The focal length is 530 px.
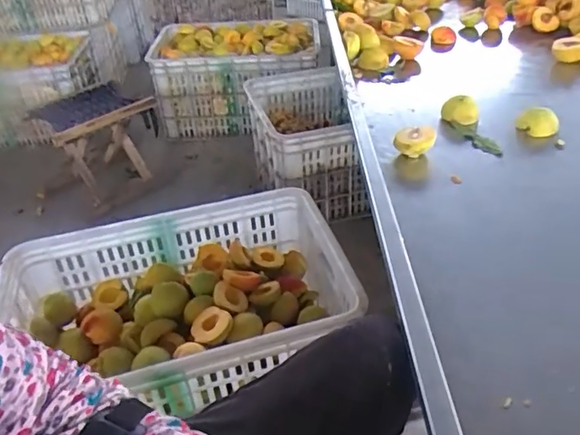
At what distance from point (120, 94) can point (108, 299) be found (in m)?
0.777

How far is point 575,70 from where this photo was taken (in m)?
1.089

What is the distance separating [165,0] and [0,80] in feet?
3.156

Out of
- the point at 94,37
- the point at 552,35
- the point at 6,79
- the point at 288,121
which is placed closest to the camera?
the point at 552,35

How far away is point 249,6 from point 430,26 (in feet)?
4.295

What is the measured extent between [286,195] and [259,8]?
5.466 feet

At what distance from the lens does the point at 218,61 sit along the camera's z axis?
1.584 metres

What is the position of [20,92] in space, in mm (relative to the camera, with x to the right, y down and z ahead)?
(-841, -388, 1650)

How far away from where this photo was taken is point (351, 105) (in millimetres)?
866

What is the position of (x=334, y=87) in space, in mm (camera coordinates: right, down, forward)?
(124, -365, 1484)

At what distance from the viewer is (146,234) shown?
0.939 metres

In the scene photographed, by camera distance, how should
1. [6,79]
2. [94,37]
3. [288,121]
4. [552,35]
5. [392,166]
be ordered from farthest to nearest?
[94,37]
[6,79]
[288,121]
[552,35]
[392,166]

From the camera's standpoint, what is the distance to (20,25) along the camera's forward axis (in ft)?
6.175

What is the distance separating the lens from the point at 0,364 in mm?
316

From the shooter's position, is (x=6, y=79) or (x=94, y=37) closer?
(x=6, y=79)

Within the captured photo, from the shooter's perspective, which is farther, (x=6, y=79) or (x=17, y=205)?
(x=6, y=79)

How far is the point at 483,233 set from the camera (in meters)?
0.688

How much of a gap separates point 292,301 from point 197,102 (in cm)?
94.3

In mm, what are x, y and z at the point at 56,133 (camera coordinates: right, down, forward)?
(-569, -203, 1287)

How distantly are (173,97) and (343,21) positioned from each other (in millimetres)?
631

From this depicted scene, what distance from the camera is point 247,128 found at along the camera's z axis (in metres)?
1.682

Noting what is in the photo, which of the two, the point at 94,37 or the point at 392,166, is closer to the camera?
the point at 392,166

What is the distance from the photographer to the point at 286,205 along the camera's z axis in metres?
0.994
